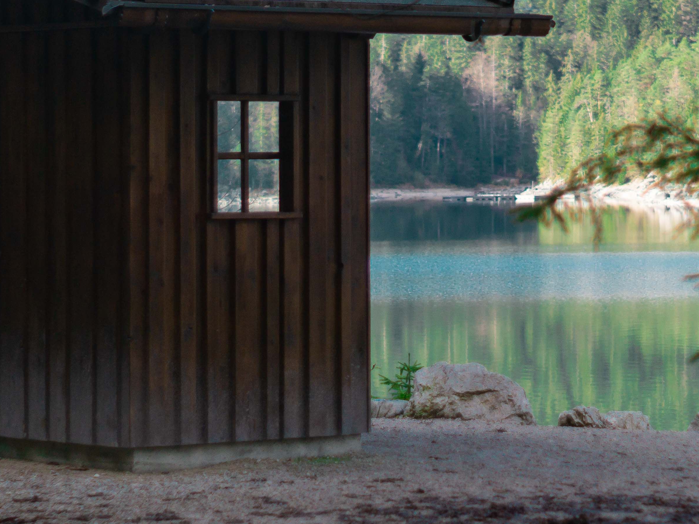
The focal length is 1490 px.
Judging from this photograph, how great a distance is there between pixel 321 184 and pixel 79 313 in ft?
5.44

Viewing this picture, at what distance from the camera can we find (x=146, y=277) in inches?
351

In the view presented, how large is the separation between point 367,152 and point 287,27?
55.9 inches

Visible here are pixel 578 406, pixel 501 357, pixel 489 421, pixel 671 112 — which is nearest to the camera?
pixel 671 112

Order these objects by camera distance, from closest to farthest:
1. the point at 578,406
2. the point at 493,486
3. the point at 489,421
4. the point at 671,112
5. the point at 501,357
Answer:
the point at 671,112 < the point at 493,486 < the point at 489,421 < the point at 578,406 < the point at 501,357

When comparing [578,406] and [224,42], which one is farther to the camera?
[578,406]

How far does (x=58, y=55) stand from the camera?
9214 millimetres

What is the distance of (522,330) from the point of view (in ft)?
94.5

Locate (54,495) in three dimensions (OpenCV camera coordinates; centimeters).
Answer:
(-160, 127, 840)

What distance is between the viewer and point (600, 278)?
4044cm

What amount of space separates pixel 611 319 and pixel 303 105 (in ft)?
71.9

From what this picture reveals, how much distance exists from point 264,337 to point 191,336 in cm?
48

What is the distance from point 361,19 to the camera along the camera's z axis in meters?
8.81

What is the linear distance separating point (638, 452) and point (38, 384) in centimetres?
407

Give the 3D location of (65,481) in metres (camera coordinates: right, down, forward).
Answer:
(-1.62, 1.26, 8.84)

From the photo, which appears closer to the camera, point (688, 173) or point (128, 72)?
point (688, 173)

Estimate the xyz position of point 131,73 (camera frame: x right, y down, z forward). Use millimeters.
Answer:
(-1270, -1108, 8852)

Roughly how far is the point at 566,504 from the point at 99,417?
9.45 feet

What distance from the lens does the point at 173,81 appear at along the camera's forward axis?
8.94 m

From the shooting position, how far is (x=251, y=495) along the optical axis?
8.36 m

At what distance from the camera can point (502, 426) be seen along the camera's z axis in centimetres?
1208

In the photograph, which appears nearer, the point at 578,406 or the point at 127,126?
the point at 127,126

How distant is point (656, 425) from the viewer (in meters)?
17.8
